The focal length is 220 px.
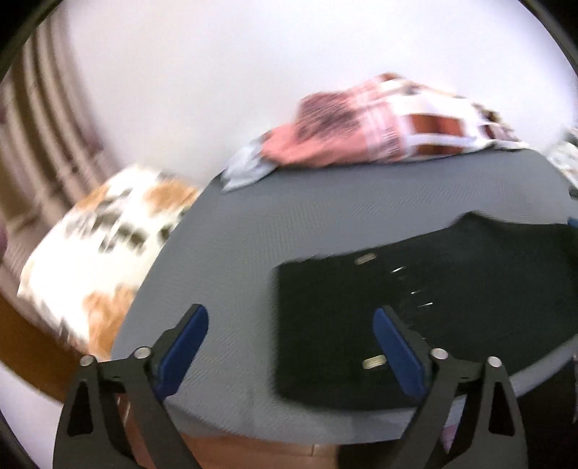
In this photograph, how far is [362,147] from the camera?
0.438m

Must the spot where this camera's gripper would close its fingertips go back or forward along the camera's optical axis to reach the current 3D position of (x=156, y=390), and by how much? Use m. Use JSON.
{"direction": "back", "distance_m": 0.078}

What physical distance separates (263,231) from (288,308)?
0.210 meters

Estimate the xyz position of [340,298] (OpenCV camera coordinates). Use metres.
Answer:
(0.051, 0.056, 0.217)

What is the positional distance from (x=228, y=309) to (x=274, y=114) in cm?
55.8

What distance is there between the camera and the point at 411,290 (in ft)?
0.675

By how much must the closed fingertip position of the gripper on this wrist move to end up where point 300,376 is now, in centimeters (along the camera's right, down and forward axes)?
(1.0, 8.5, 4.5)

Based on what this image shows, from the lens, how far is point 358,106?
0.436 meters

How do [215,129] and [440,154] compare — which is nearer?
[440,154]

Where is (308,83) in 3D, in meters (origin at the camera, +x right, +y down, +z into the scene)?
(0.053, -0.453, 0.506)

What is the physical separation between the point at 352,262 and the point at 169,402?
0.298 metres

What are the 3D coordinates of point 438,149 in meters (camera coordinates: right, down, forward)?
(0.349, -0.223, 0.400)

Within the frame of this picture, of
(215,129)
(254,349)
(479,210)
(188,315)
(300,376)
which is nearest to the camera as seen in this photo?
(188,315)

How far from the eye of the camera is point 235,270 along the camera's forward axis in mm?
353

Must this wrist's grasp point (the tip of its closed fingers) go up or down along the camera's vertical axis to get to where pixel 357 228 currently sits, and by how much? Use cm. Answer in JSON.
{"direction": "up", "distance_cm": 6.0}

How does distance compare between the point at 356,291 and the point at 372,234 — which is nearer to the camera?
the point at 356,291

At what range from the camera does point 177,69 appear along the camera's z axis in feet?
1.546

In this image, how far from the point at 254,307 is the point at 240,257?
0.110 meters

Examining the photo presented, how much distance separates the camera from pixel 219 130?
2.052 ft

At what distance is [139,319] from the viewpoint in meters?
0.327

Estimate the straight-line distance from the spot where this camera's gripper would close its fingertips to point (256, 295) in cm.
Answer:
18.3

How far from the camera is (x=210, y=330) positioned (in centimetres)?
27.9

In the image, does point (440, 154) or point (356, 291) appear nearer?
point (356, 291)

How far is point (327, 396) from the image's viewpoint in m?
0.157

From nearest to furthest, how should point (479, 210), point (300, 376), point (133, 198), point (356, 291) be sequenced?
1. point (300, 376)
2. point (356, 291)
3. point (479, 210)
4. point (133, 198)

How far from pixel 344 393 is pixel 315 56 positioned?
27.86 inches

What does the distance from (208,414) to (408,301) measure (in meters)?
0.257
